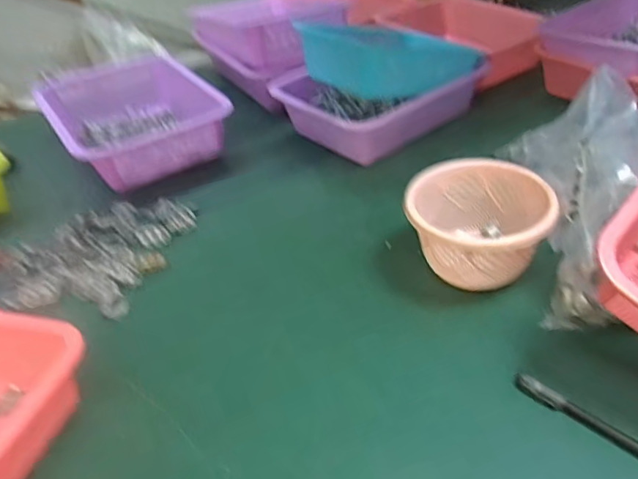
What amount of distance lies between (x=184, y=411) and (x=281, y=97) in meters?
0.478

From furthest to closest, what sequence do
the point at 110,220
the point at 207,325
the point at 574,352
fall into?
the point at 110,220 → the point at 207,325 → the point at 574,352

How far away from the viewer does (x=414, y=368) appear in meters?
0.460

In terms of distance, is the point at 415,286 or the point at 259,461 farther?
the point at 415,286

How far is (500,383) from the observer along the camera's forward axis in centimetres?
43.3

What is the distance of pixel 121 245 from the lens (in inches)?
25.32

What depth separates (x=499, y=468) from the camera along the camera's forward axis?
1.335ft

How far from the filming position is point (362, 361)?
0.476 metres

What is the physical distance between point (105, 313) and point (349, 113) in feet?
1.405

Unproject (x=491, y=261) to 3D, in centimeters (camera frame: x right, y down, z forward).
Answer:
(16.4, 2.1, 47.9)

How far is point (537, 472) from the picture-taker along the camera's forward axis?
0.397m

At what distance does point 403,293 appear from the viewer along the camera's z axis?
21.23 inches

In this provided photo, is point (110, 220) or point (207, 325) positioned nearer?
point (207, 325)

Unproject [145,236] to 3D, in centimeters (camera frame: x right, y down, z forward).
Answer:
(-20.5, -0.1, 65.4)

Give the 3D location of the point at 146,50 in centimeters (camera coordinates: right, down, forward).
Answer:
(-47.4, -52.2, 156.0)

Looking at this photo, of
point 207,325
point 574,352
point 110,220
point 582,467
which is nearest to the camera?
point 582,467

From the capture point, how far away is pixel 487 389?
17.05 inches

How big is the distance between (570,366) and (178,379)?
0.355 meters

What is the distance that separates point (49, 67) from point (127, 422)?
1442mm

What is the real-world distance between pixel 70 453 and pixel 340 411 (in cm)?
22.3

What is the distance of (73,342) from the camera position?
1.477 feet

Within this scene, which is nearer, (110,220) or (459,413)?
(459,413)

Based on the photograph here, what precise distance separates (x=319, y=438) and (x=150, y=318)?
0.228 meters
